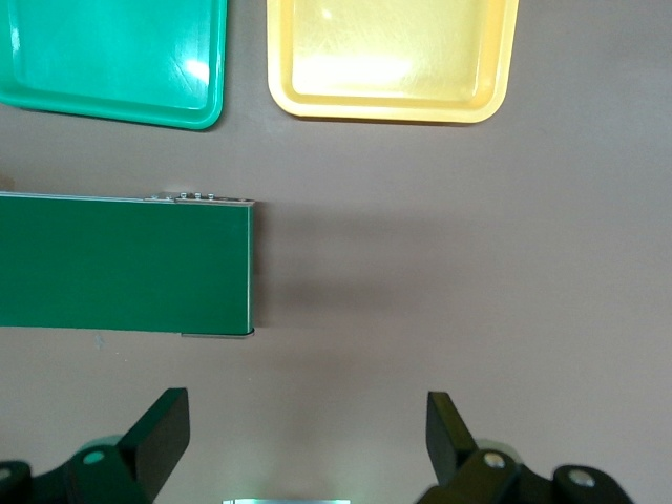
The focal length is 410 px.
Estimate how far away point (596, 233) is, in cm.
52.4
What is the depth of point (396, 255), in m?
0.522
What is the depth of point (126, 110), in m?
0.447
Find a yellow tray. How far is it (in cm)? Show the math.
Position in the image: (393, 60)
Edge pixels: (268, 61), (509, 61)
Apparent size = 509 - 268 = 241 px
Physical size: about 26.5 cm
Depth = focal length * physical size / apparent size = 410 * 26.5 / 241 = 45.1 cm
